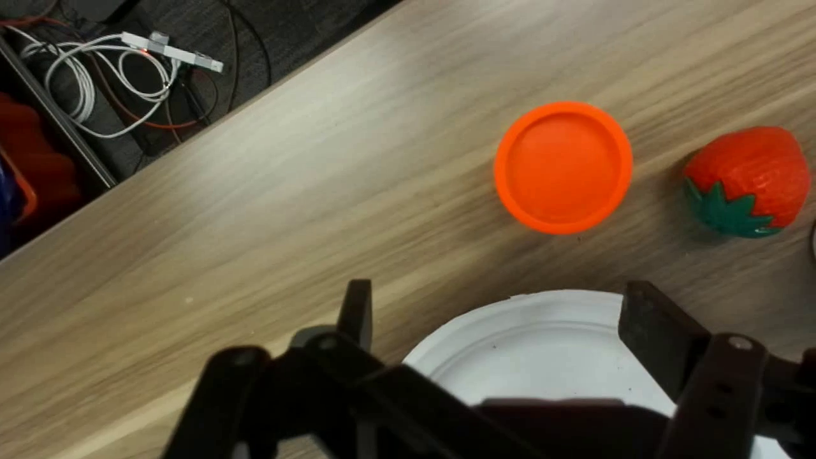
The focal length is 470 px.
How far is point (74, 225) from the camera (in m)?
0.268
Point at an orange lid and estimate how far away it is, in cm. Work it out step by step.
Location: (562, 167)
Edges: (494, 167), (632, 167)
Apparent size = 632 − 494 = 138 px
Real size ≈ 5.1 cm
Distance from the camera = focal length × real size / apparent size = 470 × 5.1 / 138 = 17.4 cm
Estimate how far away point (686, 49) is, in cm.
21.4
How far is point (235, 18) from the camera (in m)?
1.269
